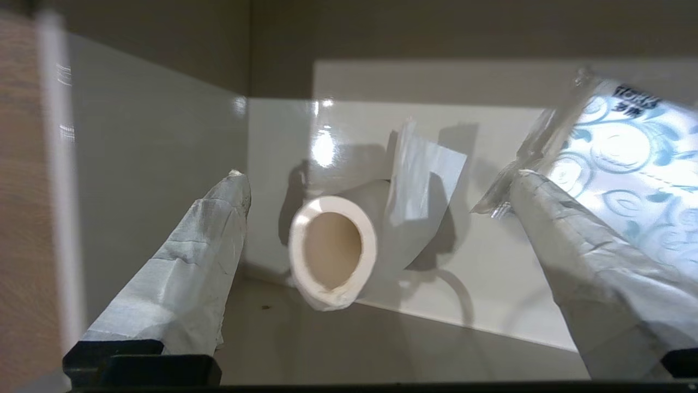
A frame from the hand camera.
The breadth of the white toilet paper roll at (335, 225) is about 5 cm.
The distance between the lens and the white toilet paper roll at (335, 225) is 21 cm.
